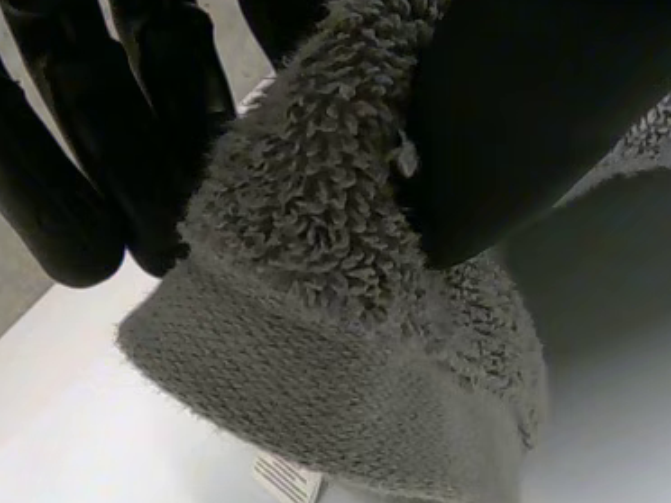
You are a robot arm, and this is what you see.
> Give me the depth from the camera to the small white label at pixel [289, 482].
31.3 centimeters.
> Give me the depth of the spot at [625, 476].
24.0 centimeters.
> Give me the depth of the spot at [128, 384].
44.2 centimeters.
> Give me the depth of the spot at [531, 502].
25.0 centimeters.
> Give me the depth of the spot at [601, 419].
25.8 centimeters.
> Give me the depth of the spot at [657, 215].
30.6 centimeters.
